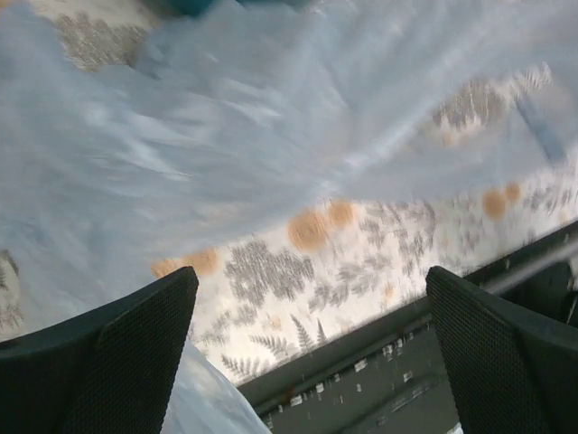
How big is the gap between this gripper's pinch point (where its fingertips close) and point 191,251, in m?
0.218

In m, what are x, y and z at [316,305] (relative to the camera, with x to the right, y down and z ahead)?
(0.028, 0.086, 0.379)

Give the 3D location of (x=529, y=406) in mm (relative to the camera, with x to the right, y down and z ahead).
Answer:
(50, 39, 76)

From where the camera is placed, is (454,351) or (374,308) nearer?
(454,351)

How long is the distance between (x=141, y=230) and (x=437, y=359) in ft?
1.098

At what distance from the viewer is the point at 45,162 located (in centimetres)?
30.4

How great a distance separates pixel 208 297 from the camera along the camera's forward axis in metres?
0.346

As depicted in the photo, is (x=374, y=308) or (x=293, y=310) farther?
(x=374, y=308)

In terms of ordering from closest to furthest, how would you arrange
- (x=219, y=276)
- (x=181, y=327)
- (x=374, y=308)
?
(x=181, y=327), (x=219, y=276), (x=374, y=308)

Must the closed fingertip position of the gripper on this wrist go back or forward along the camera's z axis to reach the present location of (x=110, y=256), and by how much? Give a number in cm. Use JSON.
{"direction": "forward", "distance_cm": 17.3}

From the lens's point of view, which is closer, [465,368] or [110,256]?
[465,368]

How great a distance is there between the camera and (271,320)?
36.2 centimetres

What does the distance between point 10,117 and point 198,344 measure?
0.735 feet

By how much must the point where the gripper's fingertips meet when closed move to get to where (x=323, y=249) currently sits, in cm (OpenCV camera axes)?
(2.6, 1.2, 24.0)

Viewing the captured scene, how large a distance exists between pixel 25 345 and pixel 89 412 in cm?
1.9

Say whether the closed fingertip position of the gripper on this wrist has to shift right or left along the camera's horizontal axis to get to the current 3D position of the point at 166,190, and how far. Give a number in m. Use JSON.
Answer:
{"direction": "left", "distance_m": 0.108}

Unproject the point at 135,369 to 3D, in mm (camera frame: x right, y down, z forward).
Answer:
(-40, 40, 103)

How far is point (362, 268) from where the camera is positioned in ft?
1.315

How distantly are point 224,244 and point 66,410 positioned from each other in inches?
11.00

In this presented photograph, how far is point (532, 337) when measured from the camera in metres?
0.076

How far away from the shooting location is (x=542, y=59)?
18.0 cm

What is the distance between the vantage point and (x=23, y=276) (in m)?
0.302

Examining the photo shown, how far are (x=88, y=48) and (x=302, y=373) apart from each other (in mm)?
342

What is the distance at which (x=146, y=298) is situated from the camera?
11.1cm

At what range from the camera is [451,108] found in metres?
0.468

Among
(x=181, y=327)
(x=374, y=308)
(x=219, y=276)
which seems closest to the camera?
(x=181, y=327)

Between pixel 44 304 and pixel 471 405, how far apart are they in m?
0.309
